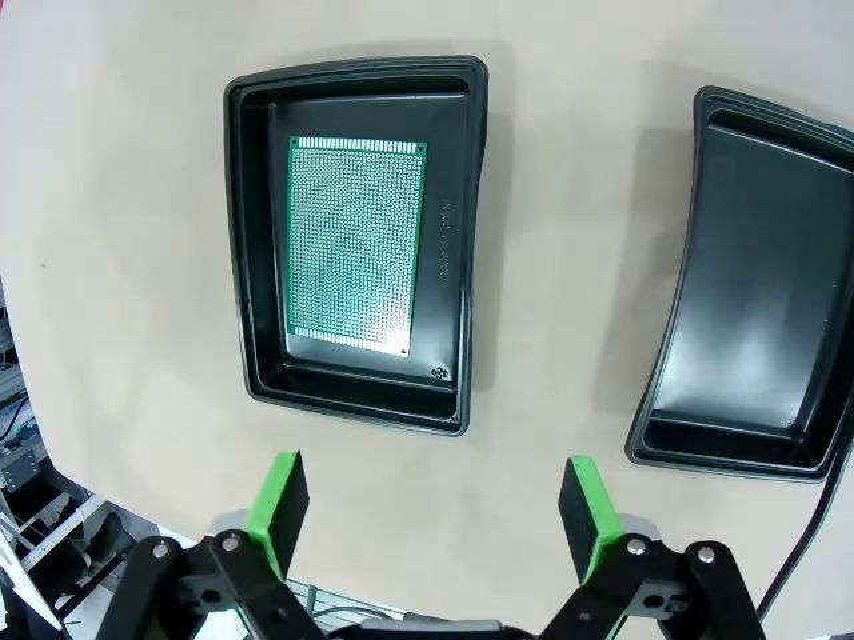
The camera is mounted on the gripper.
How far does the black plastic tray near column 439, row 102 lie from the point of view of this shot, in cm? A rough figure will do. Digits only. 22
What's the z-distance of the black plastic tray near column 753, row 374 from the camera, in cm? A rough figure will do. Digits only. 23
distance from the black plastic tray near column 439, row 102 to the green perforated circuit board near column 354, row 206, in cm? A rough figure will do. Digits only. 7
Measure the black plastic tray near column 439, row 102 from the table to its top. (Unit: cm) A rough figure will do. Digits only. 3
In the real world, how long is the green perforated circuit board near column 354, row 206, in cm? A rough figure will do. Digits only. 12
